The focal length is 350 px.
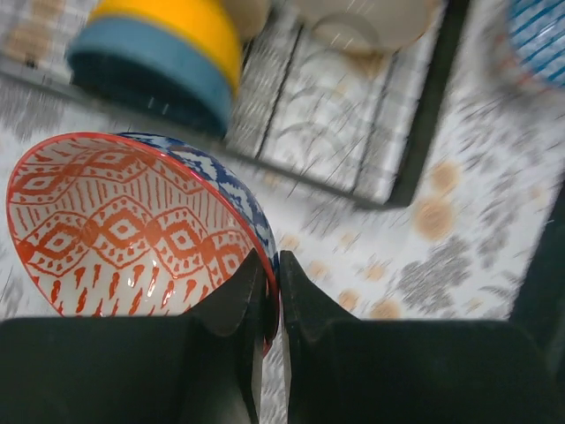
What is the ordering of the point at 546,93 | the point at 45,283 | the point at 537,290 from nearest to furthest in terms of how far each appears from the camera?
the point at 45,283
the point at 546,93
the point at 537,290

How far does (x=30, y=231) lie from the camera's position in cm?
14.7

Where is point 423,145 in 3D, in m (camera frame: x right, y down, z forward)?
(0.117, -0.055, 0.273)

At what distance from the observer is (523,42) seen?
29.5cm

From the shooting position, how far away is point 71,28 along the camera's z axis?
0.313m

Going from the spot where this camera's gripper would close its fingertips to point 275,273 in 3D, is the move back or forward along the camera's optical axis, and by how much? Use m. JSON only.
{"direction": "back", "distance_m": 0.028}

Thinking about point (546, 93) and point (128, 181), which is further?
point (546, 93)

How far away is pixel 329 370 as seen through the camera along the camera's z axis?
0.041 m

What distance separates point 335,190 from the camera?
0.936ft

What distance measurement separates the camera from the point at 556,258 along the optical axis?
0.349 meters

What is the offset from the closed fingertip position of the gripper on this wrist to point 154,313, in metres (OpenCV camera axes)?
(-0.060, 0.031, 0.024)

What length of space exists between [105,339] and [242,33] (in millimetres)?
278

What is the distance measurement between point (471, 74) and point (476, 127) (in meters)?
0.055

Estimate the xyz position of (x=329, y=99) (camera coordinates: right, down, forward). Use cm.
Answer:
(5.2, -11.2, 33.3)

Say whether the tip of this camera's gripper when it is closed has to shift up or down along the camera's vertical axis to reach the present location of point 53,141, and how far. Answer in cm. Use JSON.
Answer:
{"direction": "up", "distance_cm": 4.4}

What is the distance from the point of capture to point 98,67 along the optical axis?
0.235 meters

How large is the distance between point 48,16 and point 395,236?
14.99 inches

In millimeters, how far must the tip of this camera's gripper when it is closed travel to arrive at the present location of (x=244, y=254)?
16

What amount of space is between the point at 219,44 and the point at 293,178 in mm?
119

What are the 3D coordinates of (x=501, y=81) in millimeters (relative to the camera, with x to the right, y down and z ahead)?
(232, -137, 351)

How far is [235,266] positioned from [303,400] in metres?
0.102

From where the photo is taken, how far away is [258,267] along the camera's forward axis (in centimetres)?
12.0

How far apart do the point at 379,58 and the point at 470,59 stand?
0.321 ft

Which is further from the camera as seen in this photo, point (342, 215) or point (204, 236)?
point (342, 215)

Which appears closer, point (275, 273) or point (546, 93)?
point (275, 273)

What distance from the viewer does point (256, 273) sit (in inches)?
4.47

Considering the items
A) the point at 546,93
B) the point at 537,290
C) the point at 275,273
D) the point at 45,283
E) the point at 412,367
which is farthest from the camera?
the point at 537,290
